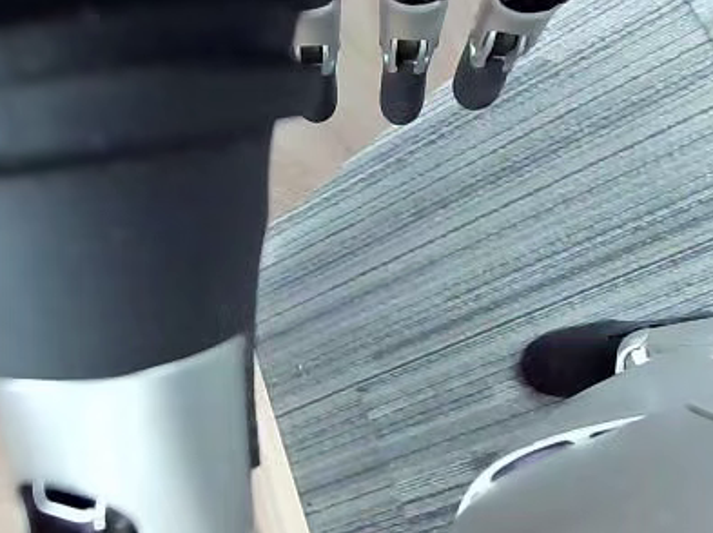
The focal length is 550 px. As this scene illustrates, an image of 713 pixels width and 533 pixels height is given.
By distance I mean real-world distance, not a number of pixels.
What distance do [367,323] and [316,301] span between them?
70 mm

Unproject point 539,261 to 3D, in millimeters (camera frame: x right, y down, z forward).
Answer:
(193, -5, 593)

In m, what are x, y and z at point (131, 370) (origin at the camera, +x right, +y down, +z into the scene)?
(-0.023, 0.010, 0.054)

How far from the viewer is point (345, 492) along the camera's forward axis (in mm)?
641

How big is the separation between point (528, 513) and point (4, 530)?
661mm

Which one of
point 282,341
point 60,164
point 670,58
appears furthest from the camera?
point 282,341

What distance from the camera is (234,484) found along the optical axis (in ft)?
0.212

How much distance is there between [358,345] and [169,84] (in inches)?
24.23

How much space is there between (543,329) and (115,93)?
0.587 m

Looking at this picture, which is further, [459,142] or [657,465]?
[459,142]

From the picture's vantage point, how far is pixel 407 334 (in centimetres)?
63.3

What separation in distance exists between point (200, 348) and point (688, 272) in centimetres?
59.3

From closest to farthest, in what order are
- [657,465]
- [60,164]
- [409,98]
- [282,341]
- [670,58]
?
1. [60,164]
2. [657,465]
3. [409,98]
4. [670,58]
5. [282,341]

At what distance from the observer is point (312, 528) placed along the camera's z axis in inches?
25.55

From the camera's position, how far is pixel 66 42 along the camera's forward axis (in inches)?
1.67

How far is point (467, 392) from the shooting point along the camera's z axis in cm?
60.5

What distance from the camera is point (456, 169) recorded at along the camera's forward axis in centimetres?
63.3

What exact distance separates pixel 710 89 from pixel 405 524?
0.547 m

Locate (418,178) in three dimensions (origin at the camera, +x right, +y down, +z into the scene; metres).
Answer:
(0.072, -0.104, 0.647)

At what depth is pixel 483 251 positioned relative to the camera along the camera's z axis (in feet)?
2.015

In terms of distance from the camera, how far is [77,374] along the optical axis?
2.06 inches

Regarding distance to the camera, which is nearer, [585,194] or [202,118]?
[202,118]

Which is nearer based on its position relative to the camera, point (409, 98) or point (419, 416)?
point (409, 98)
